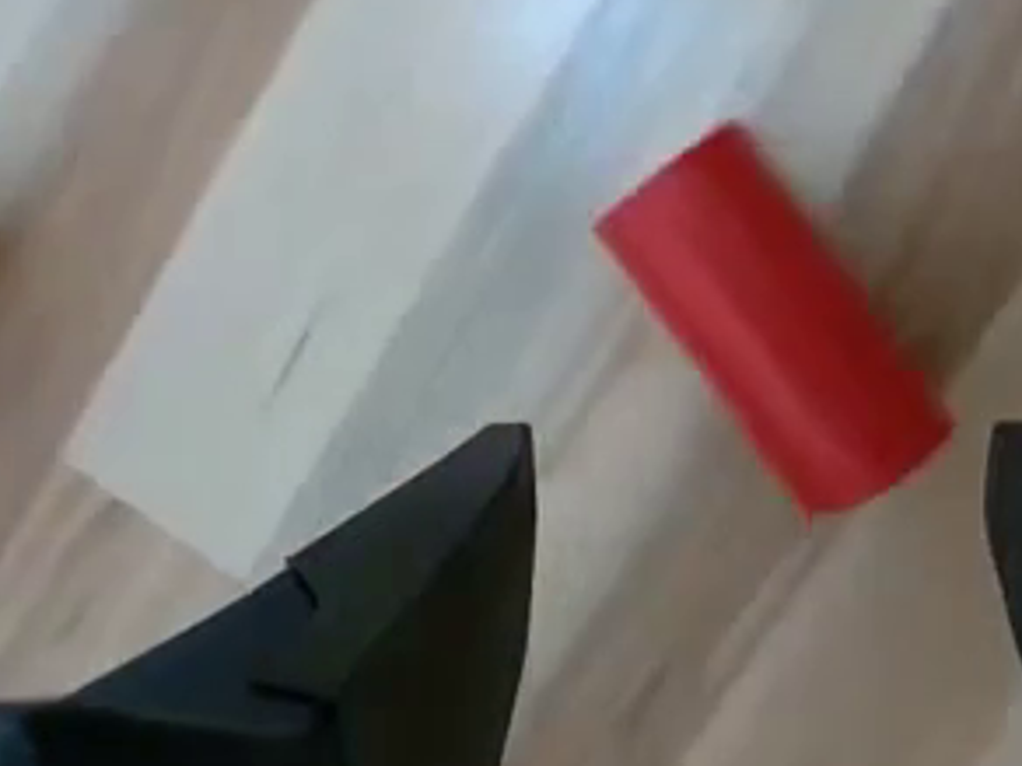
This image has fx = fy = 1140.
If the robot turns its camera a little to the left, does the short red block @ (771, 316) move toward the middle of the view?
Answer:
no
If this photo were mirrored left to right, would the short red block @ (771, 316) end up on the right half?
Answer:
no
